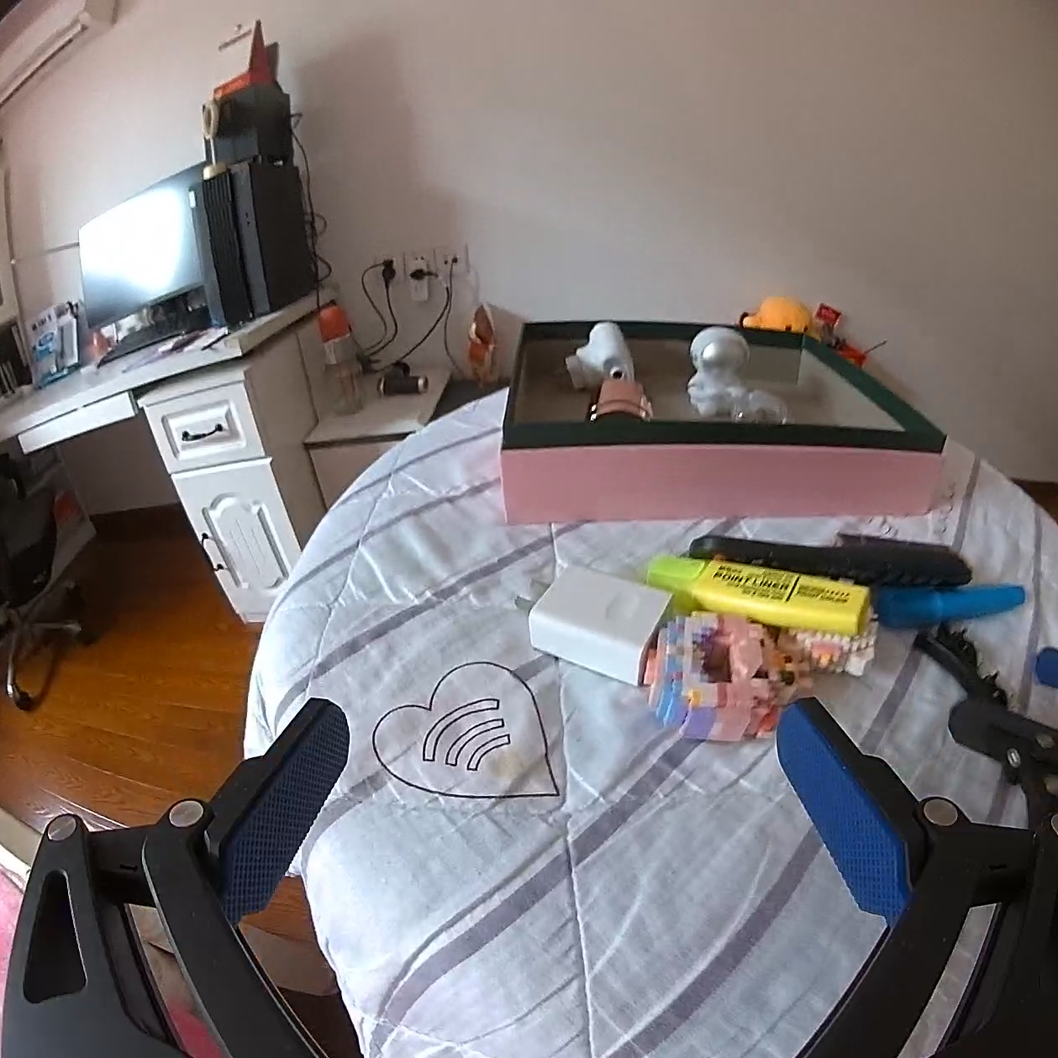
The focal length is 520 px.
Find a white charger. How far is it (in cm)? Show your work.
Location: (601, 623)
Endpoints: (539, 599), (653, 640)
Apparent size = √((653 − 539)² + (640 − 599)²) = 121 px
Physical size ≈ 4.9 cm
Depth = focal length × physical size / apparent size = 520 × 4.9 / 121 = 21.1 cm
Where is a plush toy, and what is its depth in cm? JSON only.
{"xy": [787, 316], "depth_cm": 108.3}
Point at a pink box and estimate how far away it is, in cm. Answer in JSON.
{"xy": [853, 449], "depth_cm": 25.6}
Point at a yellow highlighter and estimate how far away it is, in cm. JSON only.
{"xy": [773, 597], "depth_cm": 18.9}
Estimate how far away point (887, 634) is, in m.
0.205
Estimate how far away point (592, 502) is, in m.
0.276
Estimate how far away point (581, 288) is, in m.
1.212
